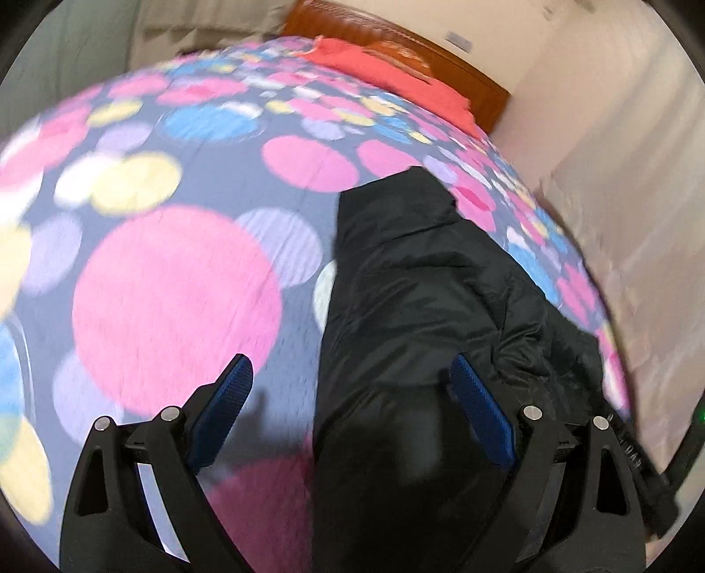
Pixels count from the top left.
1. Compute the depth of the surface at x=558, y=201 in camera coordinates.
I'd say 742 millimetres.
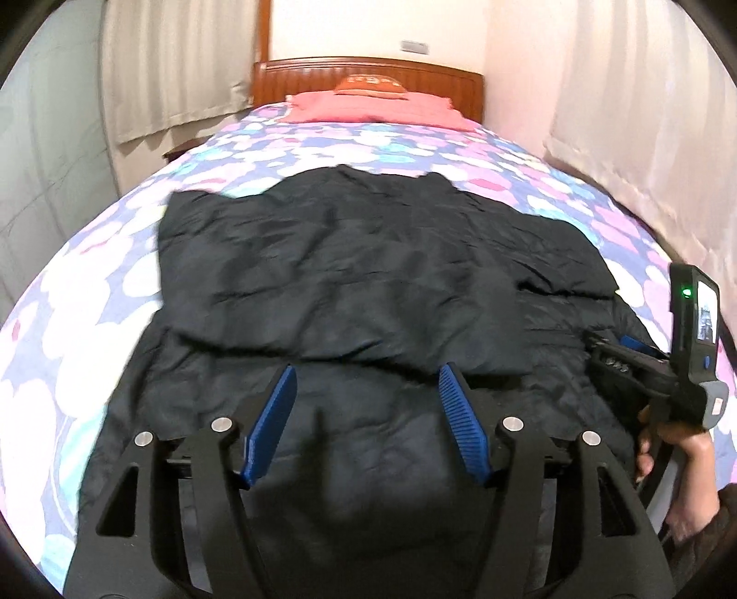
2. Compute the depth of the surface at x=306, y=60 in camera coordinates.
I'd say 1198 millimetres.
